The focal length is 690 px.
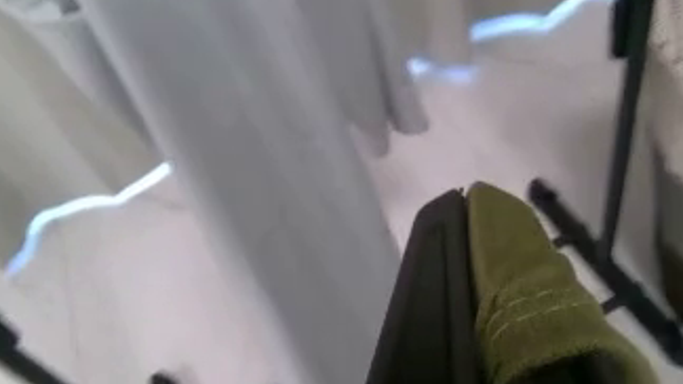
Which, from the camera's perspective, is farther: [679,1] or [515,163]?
[515,163]

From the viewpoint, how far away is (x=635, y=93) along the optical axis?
787 mm

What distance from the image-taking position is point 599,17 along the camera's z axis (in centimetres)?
147.6

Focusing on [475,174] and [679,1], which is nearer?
[679,1]

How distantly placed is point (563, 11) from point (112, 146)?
3.227ft

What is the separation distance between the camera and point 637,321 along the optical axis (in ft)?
3.261

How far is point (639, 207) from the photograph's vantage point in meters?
1.122

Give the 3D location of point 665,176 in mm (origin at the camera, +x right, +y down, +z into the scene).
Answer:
(406, -20, 830)

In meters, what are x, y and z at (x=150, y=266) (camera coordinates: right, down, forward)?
(-0.348, 0.140, 1.302)

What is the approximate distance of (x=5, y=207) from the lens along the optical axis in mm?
1345

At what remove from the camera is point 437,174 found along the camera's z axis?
128.9 cm

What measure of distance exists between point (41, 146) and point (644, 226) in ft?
3.535

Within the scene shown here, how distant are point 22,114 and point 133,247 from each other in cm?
30.1

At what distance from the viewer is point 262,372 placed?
43.33 inches

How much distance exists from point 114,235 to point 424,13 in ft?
2.442

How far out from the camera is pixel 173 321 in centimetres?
120.7

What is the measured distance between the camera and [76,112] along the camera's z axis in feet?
4.219

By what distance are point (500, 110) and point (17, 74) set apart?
0.867 meters

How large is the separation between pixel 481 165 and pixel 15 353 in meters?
0.856

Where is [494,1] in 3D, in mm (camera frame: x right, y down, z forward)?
(321, -397, 1433)
